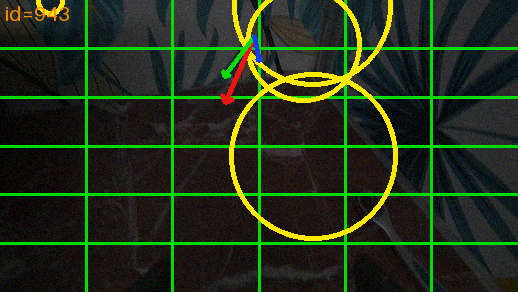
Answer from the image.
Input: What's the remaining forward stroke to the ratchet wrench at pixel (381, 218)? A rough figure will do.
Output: Measured along the approach axis, the fingertips are short of the ratchet wrench at pixel (381, 218) by 10 cm.
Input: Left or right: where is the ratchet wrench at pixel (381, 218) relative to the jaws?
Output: To grasp the ratchet wrench at pixel (381, 218), the jaws have to slide right.
